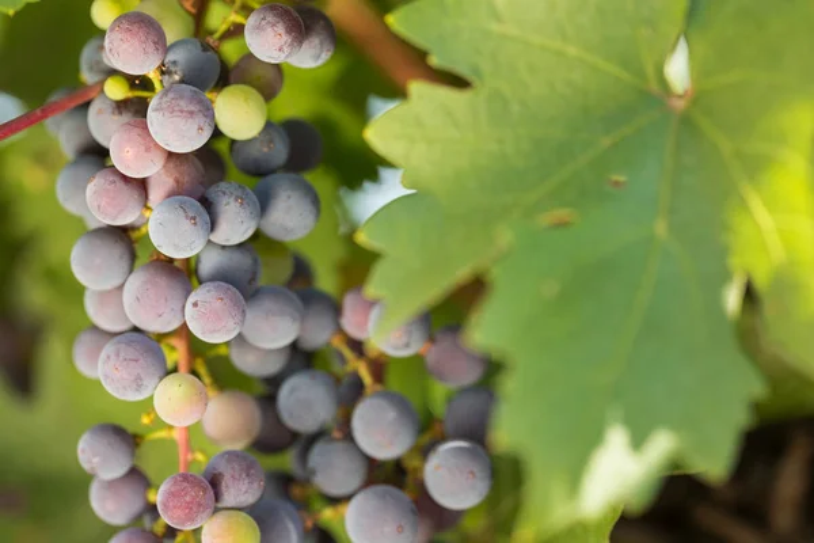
Tell me how wide the green grape at pixel (x=240, y=111) is. A rough figure will do. Spell it out.

One centimetre.

Say the depth of the purple grape at pixel (x=132, y=367). A rough figure will do. Spell it out.

Thirty centimetres.

